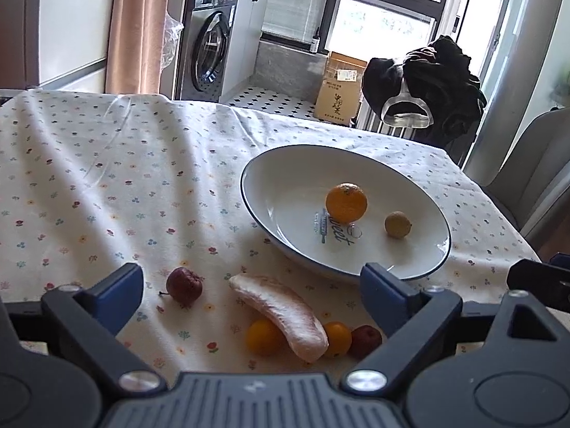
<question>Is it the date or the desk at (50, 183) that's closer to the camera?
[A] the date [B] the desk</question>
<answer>A</answer>
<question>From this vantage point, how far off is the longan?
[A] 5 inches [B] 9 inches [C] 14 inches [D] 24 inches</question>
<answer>C</answer>
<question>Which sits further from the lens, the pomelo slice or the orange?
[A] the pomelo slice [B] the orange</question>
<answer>B</answer>
